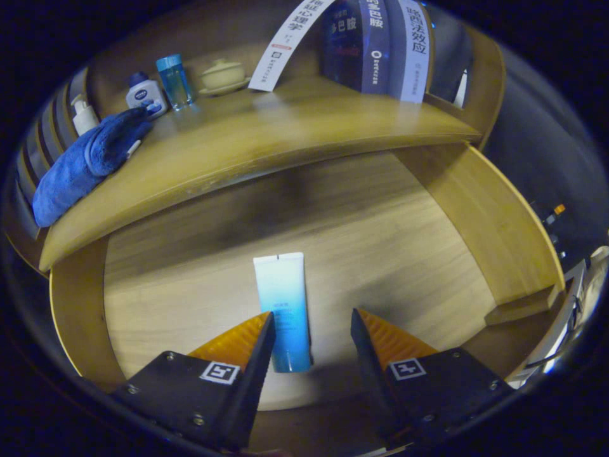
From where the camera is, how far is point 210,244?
221 millimetres

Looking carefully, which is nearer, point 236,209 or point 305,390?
point 305,390

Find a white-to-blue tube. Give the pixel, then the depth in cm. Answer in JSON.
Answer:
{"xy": [285, 304], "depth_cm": 16.9}

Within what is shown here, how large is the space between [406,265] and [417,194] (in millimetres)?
114

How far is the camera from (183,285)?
0.643ft

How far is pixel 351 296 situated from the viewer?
185mm

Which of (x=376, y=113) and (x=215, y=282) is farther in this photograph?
(x=215, y=282)

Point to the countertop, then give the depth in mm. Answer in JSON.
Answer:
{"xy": [283, 136], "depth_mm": 133}

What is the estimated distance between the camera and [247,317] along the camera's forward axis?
0.587 ft

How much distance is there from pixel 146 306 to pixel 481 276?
41.4cm

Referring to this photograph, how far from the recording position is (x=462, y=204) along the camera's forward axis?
0.184m

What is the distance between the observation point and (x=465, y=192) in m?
0.173

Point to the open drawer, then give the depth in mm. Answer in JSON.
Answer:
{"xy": [347, 235], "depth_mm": 219}

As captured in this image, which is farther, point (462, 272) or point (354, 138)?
point (462, 272)

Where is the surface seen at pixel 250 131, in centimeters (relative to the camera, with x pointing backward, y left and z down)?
(-14.4, 4.3, -8.8)

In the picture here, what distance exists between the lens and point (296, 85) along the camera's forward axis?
0.231 metres

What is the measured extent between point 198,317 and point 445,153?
0.337m

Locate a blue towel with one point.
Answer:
[87,162]

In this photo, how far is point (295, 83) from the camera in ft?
0.791

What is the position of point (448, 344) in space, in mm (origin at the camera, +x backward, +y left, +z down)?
(-147, -154, 142)

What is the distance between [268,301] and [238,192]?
163 millimetres
